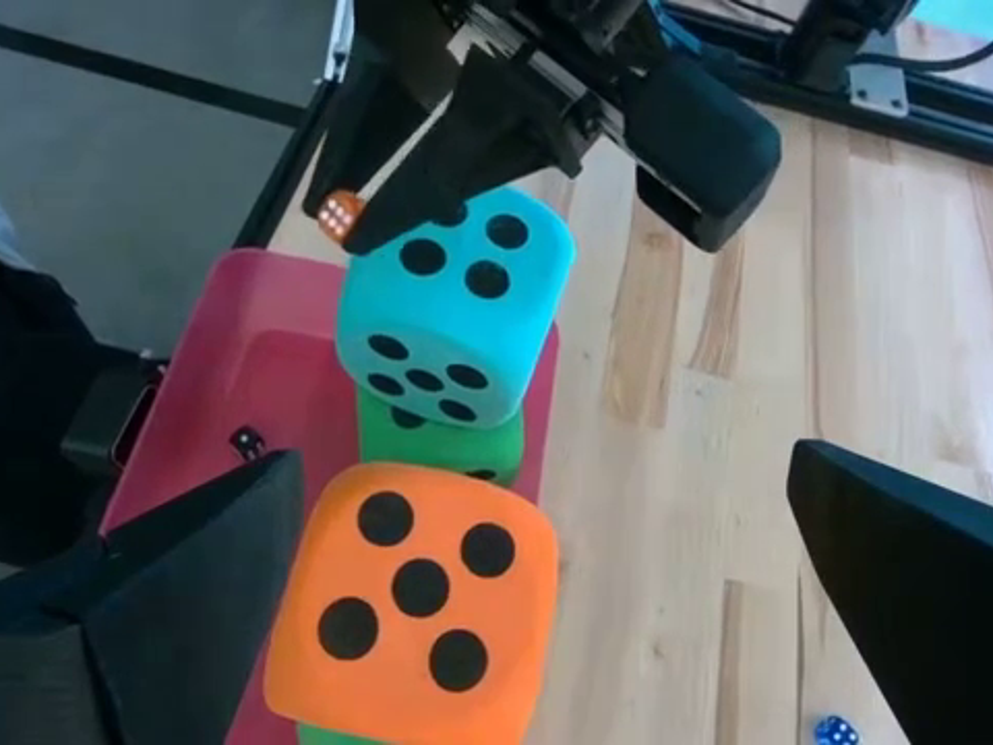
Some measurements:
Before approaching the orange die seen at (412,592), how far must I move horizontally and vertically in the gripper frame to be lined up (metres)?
0.036 left and 0.074 down
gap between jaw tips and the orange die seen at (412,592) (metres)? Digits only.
0.106
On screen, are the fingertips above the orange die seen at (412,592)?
yes
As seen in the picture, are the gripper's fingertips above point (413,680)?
yes
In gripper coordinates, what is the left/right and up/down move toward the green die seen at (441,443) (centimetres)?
3.7 left and 8.3 down
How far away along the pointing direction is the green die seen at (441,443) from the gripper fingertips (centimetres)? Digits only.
17.9
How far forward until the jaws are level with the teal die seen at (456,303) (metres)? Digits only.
0.143
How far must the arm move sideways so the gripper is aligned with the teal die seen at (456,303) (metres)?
0.026 left
